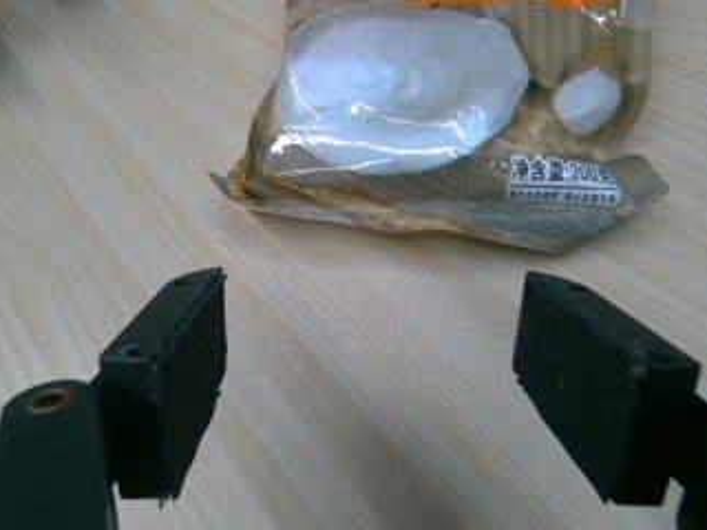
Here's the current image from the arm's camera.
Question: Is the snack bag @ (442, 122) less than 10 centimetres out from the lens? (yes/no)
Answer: no

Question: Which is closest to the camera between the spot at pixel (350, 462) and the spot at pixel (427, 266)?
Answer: the spot at pixel (350, 462)

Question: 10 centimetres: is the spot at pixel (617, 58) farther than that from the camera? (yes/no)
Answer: yes

